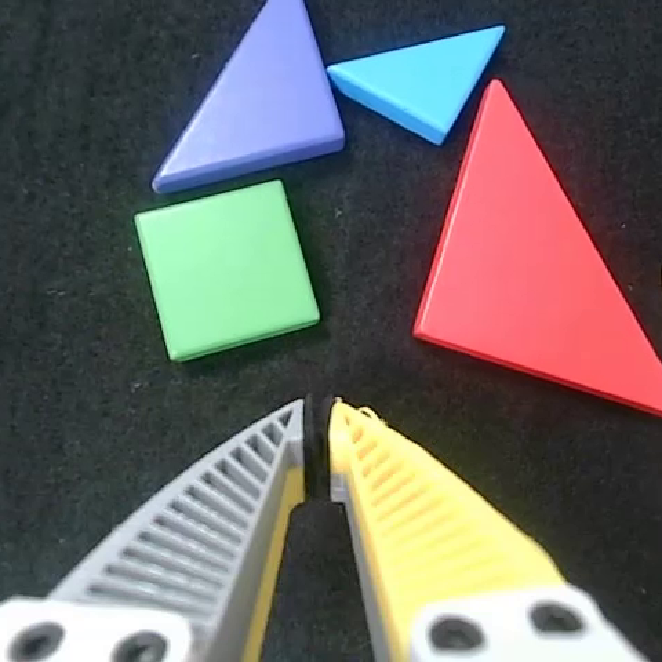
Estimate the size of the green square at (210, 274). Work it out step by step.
Real span ≈ 3.8 cm
Edge pixels: (151, 290), (300, 251)
Apparent span = √((300 − 151)² + (290 − 251)²) = 154 px
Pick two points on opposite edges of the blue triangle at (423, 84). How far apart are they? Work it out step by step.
Real span ≈ 2.7 cm
Edge pixels: (415, 46), (437, 144)
Apparent span = √((437 − 415)² + (144 − 46)²) = 100 px
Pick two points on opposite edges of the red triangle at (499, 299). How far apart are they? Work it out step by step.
Real span ≈ 5.1 cm
Edge pixels: (428, 340), (593, 246)
Apparent span = √((593 − 428)² + (340 − 246)²) = 190 px
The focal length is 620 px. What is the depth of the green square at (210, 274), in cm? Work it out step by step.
Depth = focal length × real span / apparent span = 620 × 3.8 / 154 = 15.3 cm
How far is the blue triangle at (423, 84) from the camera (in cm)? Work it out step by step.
Depth = focal length × real span / apparent span = 620 × 2.7 / 100 = 16.7 cm
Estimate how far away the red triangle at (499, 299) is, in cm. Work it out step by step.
Depth = focal length × real span / apparent span = 620 × 5.1 / 190 = 16.6 cm
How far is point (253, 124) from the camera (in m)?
0.16
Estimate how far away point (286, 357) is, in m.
0.17
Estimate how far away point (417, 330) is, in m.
0.16
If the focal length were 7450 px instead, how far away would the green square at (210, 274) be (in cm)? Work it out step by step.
Depth = focal length × real span / apparent span = 7450 × 3.8 / 154 = 183.8 cm
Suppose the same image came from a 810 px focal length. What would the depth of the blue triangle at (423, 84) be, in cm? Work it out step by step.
Depth = focal length × real span / apparent span = 810 × 2.7 / 100 = 21.9 cm
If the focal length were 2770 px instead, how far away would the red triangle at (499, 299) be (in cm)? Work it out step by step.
Depth = focal length × real span / apparent span = 2770 × 5.1 / 190 = 74.4 cm
